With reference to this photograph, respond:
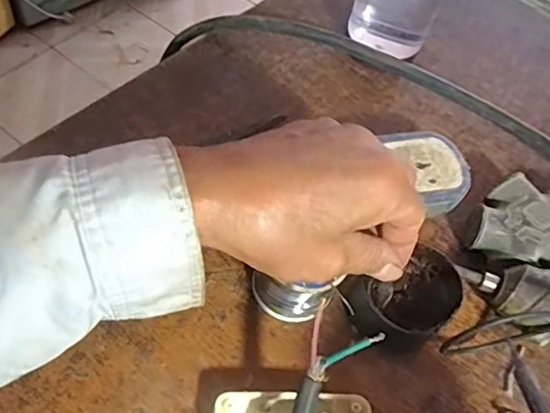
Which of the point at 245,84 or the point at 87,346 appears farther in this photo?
the point at 245,84

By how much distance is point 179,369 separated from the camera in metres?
0.323

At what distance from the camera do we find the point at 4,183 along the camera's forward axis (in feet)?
0.792

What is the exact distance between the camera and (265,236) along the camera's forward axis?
0.253 m

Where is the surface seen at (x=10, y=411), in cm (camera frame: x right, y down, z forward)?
(-14.9, 11.6, 29.3)

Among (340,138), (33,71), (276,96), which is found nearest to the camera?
(340,138)

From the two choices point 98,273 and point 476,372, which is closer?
point 98,273

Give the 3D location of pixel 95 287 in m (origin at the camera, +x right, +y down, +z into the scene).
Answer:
(-0.081, 0.036, 0.241)

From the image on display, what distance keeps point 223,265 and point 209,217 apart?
12.6 cm

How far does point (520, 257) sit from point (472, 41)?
236 mm

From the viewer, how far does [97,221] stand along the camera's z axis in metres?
0.234

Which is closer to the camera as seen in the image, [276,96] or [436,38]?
[276,96]

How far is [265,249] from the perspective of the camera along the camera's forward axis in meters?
0.256

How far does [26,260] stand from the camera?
22.6cm

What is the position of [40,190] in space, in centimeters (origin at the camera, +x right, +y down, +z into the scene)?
(-10.4, -0.7, 23.7)

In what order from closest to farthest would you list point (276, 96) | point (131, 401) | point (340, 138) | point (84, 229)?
point (84, 229), point (340, 138), point (131, 401), point (276, 96)

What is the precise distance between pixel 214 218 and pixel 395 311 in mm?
160

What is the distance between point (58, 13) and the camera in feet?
5.264

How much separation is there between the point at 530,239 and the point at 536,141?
0.102m

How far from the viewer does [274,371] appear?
33.0 centimetres

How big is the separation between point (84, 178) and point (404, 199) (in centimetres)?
15.0

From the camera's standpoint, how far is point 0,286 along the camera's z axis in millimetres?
226

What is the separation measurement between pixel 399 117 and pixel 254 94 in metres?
0.118
